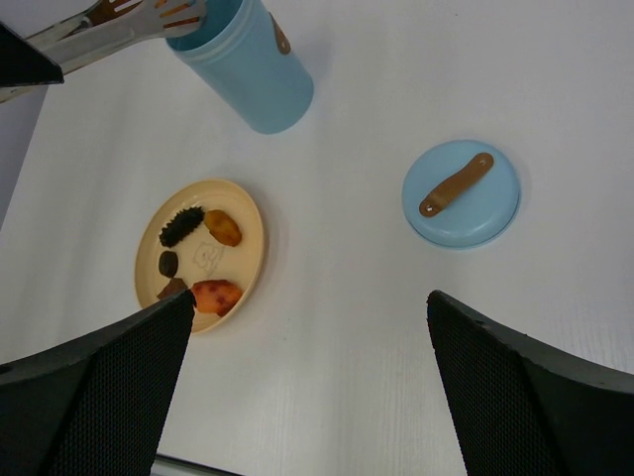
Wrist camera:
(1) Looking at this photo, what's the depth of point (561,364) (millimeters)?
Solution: roughly 79 mm
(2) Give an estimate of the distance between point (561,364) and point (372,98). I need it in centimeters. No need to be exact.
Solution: roughly 43 cm
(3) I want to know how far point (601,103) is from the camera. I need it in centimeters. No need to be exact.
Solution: roughly 36 cm
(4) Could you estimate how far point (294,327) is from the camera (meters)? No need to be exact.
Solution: roughly 0.42 m
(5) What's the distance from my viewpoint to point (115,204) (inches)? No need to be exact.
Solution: roughly 24 in
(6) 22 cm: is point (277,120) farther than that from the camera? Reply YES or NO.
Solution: YES
